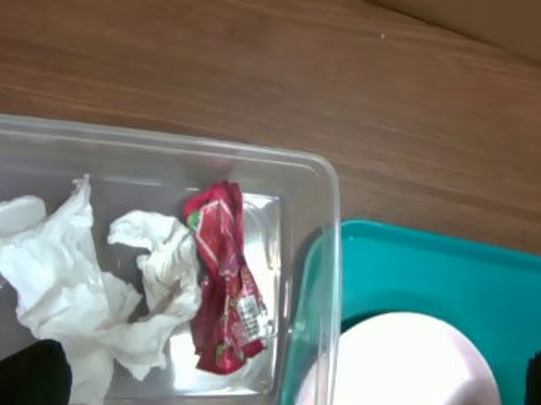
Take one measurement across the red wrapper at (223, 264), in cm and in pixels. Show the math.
Actual span ≈ 13.2 cm
Opposite edges: (215, 186), (234, 370)
Span in the image = sqrt((234 - 215)^2 + (370 - 186)^2) = 185 px
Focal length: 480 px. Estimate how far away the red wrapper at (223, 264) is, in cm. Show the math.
Depth = focal length * actual span / span in the image = 480 * 13.2 / 185 = 34.2 cm
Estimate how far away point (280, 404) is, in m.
0.377
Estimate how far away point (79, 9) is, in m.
0.390
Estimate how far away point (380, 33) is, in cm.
46.6
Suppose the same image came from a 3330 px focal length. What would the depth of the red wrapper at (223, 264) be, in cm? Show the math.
Depth = focal length * actual span / span in the image = 3330 * 13.2 / 185 = 237.6 cm
